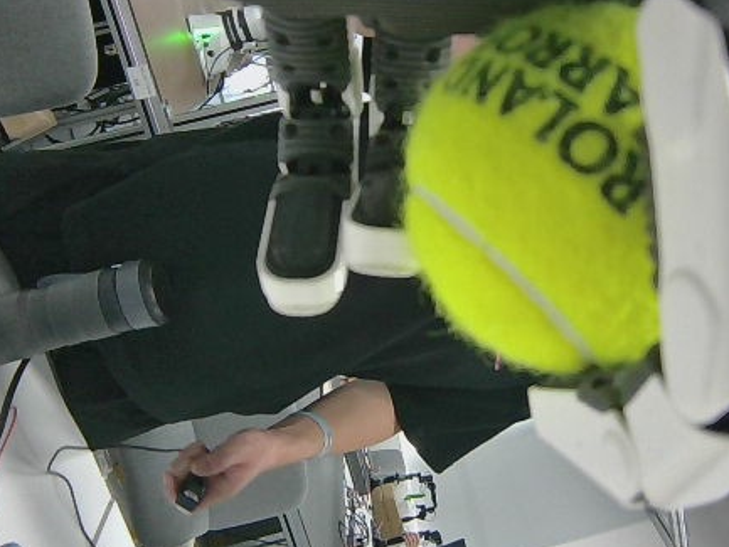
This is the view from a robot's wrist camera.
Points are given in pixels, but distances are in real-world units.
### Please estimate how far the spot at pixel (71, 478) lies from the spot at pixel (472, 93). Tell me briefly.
About 105.3 centimetres, straight-line.

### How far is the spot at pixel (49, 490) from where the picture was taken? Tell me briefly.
The camera is 97.0 centimetres from the spot at pixel (49, 490).

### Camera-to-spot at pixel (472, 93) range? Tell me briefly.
10.2 centimetres or so.

